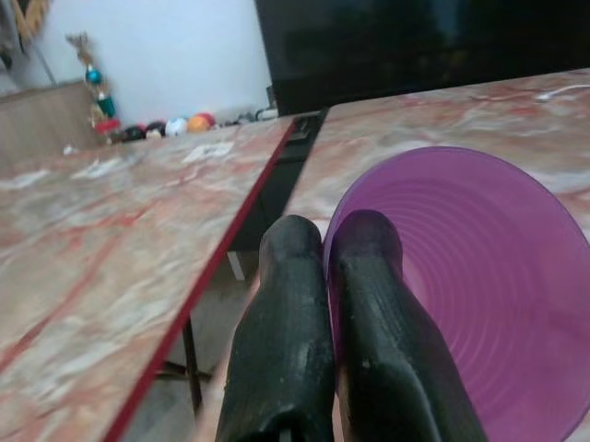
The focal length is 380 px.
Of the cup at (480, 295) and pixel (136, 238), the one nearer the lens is the cup at (480, 295).
